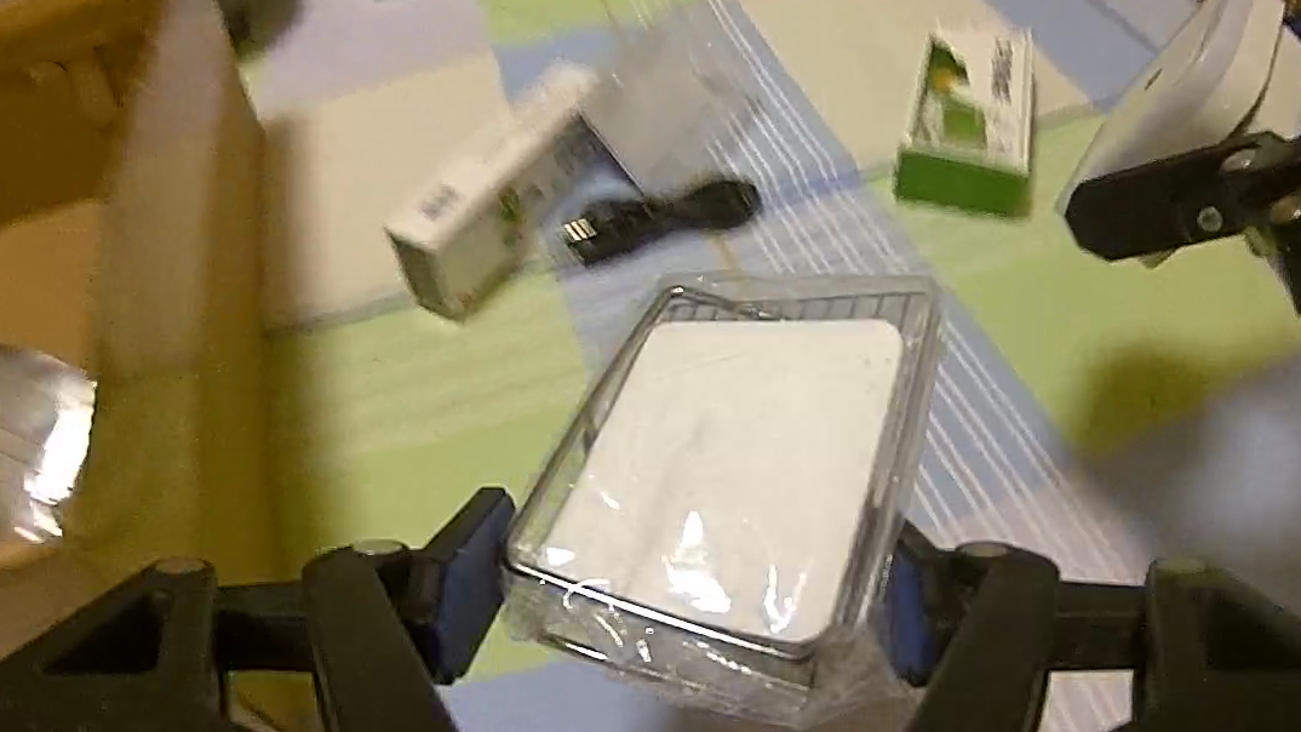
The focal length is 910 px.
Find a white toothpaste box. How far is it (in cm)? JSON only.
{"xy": [463, 233], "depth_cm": 34.2}
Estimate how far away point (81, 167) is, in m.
0.41
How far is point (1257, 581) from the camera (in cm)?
24.8
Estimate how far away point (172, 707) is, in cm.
6.1
